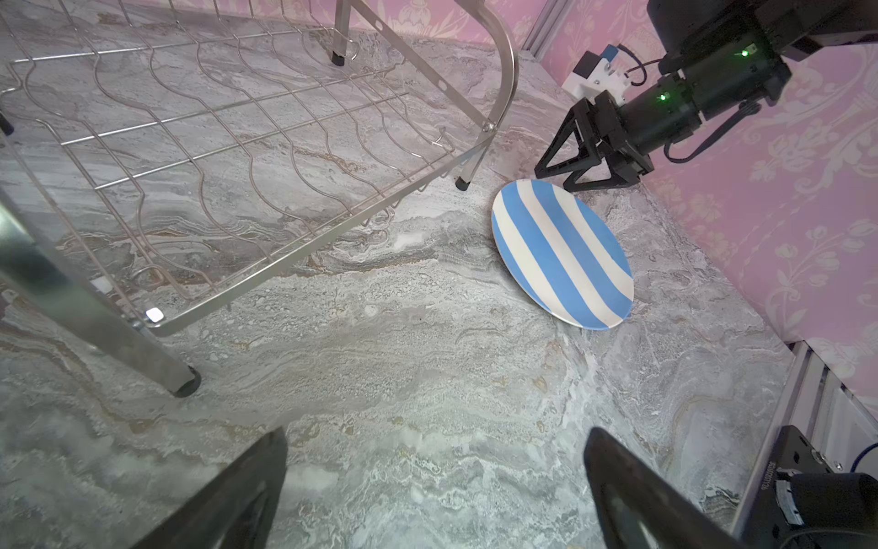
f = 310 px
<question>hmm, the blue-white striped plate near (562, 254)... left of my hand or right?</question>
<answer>Going by the photo, right.</answer>
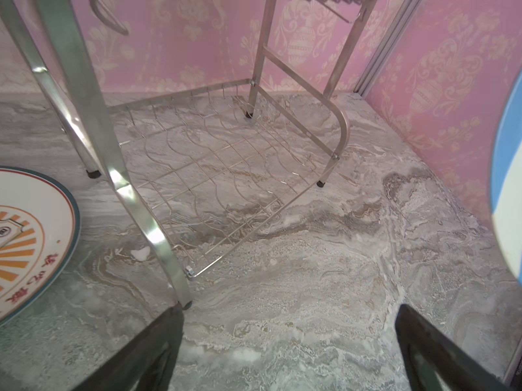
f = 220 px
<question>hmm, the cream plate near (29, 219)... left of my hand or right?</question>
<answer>Going by the photo, left.</answer>
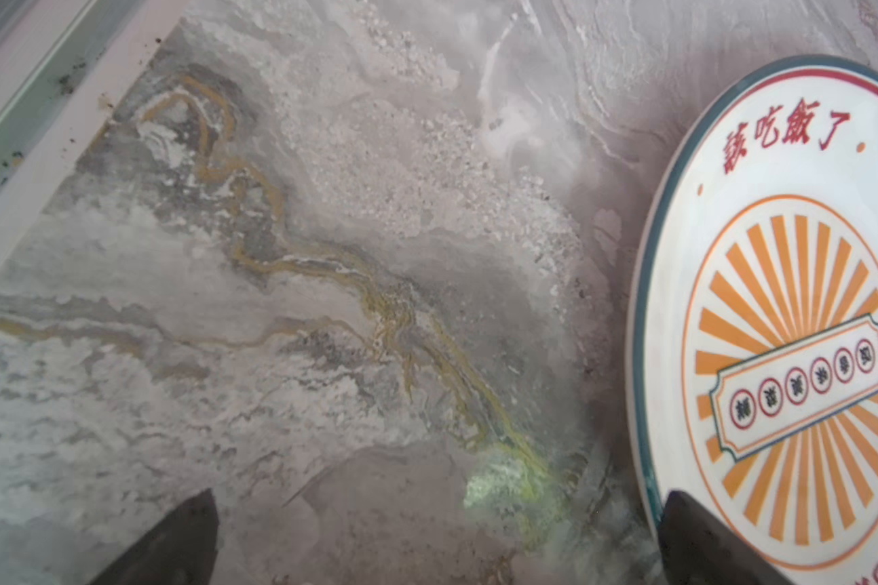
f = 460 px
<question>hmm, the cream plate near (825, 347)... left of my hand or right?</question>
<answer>Going by the photo, right.</answer>
